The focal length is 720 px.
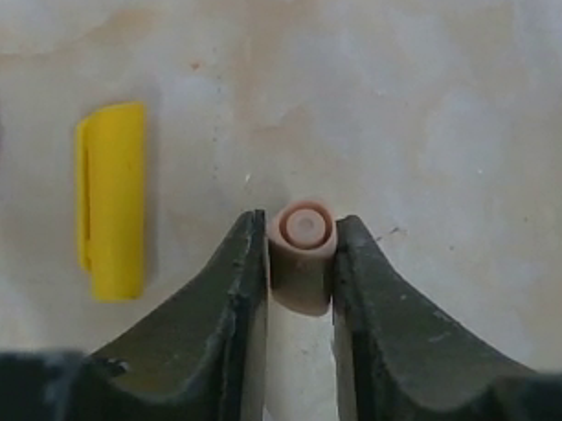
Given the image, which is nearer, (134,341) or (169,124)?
(134,341)

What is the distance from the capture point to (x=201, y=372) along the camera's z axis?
0.074 metres

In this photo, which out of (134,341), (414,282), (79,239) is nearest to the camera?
(134,341)

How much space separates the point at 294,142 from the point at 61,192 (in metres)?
0.054

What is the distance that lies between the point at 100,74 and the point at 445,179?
8.7cm

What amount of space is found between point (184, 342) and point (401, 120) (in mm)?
107

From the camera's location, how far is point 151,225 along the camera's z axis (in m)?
0.164

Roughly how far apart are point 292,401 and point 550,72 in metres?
0.106

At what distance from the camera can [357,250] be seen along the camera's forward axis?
0.400ft

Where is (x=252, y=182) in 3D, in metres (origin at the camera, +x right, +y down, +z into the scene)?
(-0.007, -0.007, 0.169)

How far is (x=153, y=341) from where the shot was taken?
0.284ft

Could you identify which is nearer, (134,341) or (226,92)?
(134,341)

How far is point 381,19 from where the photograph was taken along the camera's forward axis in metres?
0.175

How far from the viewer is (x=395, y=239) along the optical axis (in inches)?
6.95

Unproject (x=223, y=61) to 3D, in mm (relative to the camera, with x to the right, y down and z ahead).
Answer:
(-14, -35, 167)

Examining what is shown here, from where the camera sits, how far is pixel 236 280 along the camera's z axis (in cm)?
10.8

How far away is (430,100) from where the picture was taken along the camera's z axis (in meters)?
0.178

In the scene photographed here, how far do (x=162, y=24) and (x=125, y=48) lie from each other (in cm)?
1.0

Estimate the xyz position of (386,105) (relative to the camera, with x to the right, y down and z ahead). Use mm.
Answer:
(26, -26, 176)

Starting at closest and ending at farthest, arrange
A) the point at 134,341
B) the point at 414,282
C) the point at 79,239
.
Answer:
the point at 134,341
the point at 79,239
the point at 414,282

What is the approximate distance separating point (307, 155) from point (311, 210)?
0.132ft

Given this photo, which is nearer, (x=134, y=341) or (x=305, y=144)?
(x=134, y=341)

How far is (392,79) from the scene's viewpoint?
0.176 m
